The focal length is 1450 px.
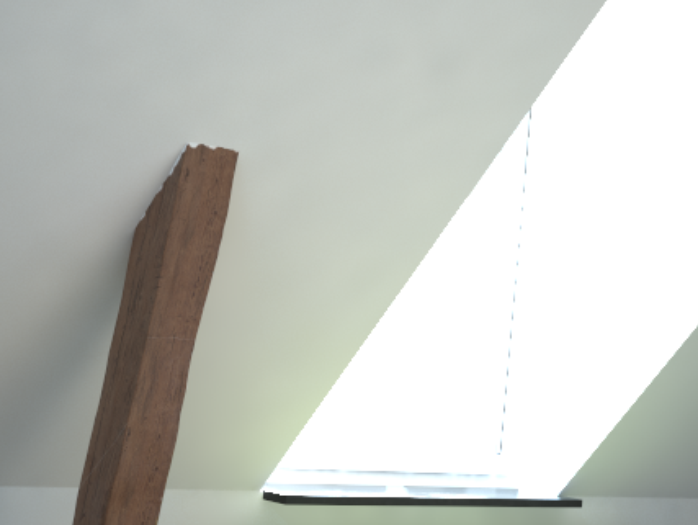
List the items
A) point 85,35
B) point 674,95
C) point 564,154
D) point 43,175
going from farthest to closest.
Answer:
point 564,154
point 674,95
point 43,175
point 85,35

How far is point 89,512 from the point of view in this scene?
11.8 feet

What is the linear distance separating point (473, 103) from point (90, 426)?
1372 millimetres

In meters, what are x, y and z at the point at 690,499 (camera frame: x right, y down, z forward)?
(1.43, 0.99, 6.14)

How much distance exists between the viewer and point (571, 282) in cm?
564

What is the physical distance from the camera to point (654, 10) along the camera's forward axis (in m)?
4.57

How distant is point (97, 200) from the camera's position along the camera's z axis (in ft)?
11.4

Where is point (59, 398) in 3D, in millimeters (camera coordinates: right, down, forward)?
(-768, 357, 3918)

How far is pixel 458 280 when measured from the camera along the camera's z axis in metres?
27.6

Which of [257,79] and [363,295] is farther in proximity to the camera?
[363,295]

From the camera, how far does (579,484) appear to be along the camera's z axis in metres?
5.61

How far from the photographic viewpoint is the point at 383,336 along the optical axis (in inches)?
1059

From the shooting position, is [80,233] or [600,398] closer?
[80,233]

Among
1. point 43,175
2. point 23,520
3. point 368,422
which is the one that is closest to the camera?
point 43,175

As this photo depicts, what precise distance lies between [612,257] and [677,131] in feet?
1.78

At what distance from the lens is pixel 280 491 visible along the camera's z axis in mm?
4670

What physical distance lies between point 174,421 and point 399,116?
96 centimetres

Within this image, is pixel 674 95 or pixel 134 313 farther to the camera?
pixel 674 95

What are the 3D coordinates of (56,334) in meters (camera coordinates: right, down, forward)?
(-0.74, 0.18, 3.74)

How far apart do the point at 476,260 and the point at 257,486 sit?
902 cm

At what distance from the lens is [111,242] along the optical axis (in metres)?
3.60

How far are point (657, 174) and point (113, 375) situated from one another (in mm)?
2562

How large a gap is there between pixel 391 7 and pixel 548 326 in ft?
8.18
